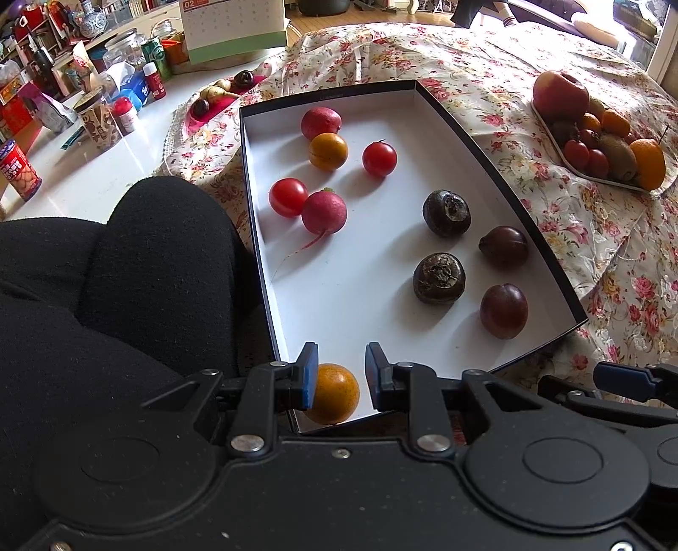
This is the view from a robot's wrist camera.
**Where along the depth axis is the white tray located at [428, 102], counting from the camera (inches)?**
About 12.6 in

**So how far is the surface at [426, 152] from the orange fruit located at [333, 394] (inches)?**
About 10.3 in

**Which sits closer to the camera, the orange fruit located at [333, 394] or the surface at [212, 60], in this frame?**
The orange fruit located at [333, 394]

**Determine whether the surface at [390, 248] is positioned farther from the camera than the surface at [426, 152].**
No

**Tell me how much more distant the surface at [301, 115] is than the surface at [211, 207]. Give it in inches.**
About 4.5 in

